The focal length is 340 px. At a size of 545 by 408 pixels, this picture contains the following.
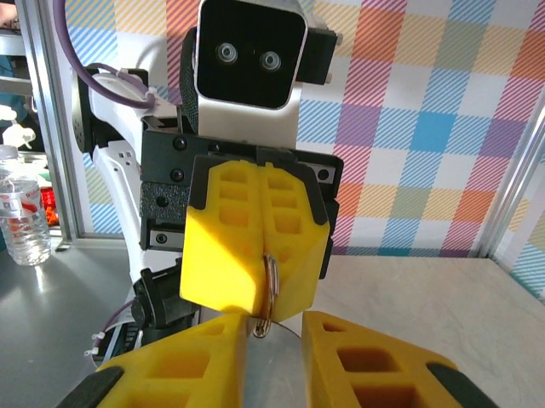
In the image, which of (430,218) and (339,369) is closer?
(339,369)

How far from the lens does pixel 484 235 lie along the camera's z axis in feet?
2.862

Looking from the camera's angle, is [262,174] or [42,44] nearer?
[262,174]

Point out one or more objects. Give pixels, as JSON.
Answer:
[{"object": "keyring", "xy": [262, 328]}, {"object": "small double-wire split ring", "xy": [270, 285]}]

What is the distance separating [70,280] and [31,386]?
0.214 metres

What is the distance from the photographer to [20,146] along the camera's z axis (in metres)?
1.012

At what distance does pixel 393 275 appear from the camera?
736 mm

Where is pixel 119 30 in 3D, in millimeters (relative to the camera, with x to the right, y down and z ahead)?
(-266, -313, 591)

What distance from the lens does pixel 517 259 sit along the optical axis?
802 millimetres

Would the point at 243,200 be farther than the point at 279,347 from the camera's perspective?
No

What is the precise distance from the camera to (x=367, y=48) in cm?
63.7

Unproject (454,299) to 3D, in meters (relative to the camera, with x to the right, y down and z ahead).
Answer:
(0.383, 0.195, 0.684)

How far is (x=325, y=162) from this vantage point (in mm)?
178

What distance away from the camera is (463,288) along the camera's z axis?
2.365ft

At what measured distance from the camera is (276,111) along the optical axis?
162 millimetres

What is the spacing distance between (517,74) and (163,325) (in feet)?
2.713

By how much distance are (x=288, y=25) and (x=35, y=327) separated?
59.4 cm
